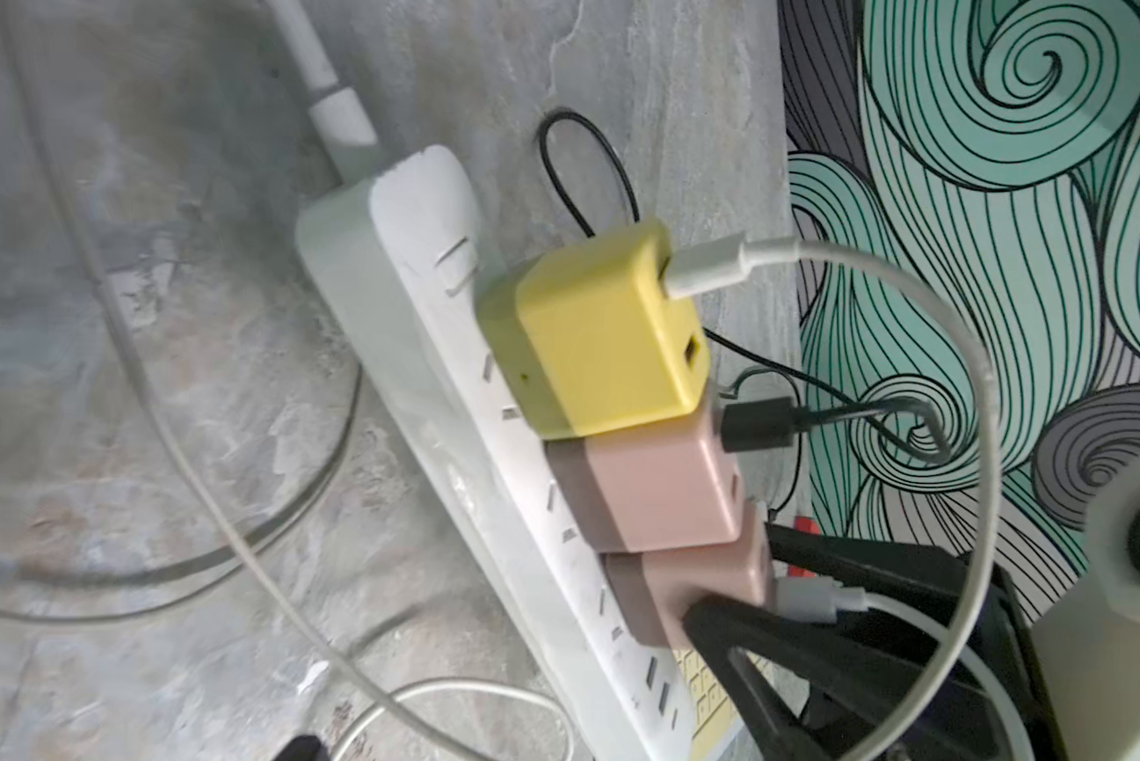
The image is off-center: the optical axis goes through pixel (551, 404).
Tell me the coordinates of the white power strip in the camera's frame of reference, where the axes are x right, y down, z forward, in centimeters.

(-3.4, -3.7, 12.9)

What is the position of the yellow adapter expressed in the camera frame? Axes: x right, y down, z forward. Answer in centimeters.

(1.3, -1.5, 13.8)

